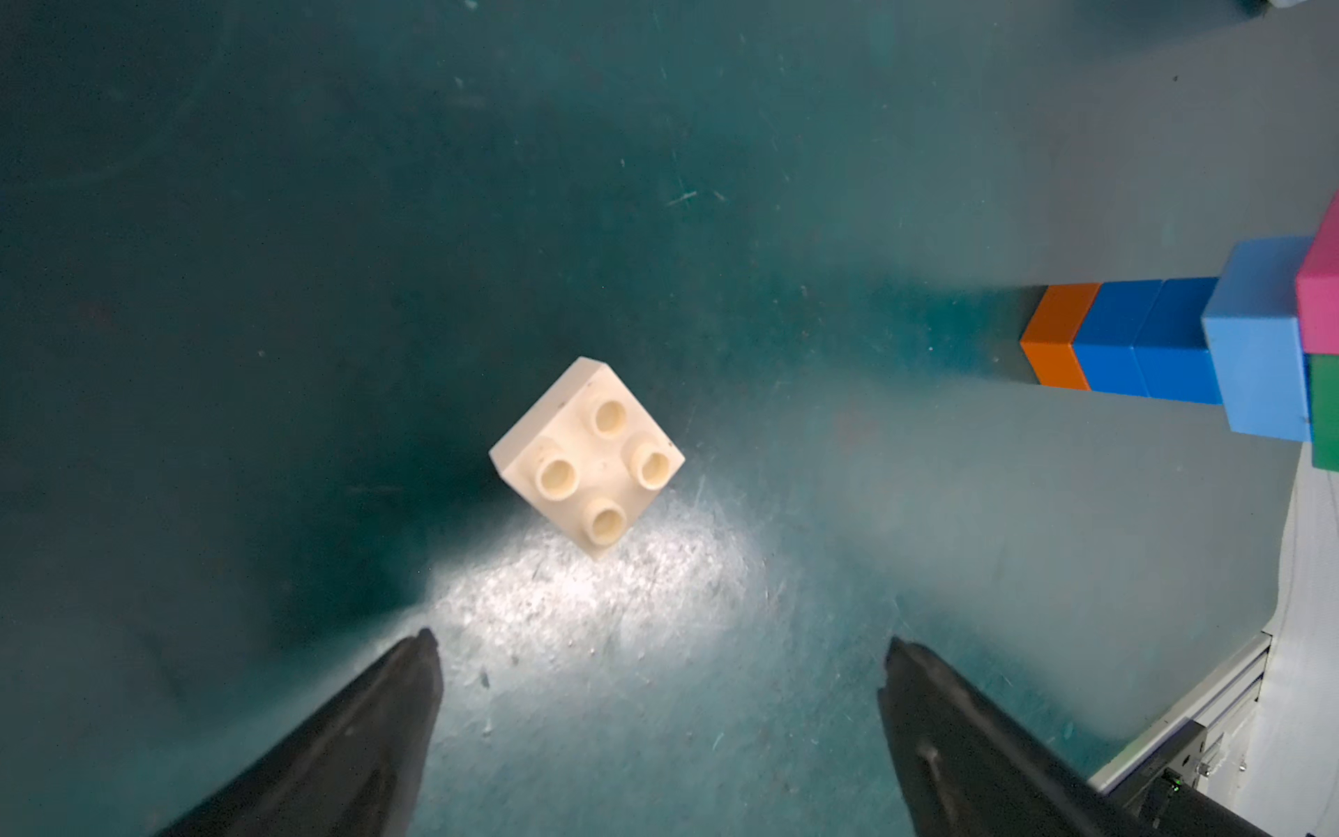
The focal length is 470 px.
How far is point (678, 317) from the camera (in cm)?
12.9
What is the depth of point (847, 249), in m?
0.152
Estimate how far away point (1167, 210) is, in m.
0.246
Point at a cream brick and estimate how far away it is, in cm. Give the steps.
Pixel: (587, 456)
Opposite edges: (539, 512), (640, 404)
Apparent size = sqrt((640 - 539)**2 + (512 - 404)**2) = 148 px
Physical size ~ 3.1 cm
Distance from the camera = focal length * physical size / apparent size = 470 * 3.1 / 148 = 9.8 cm
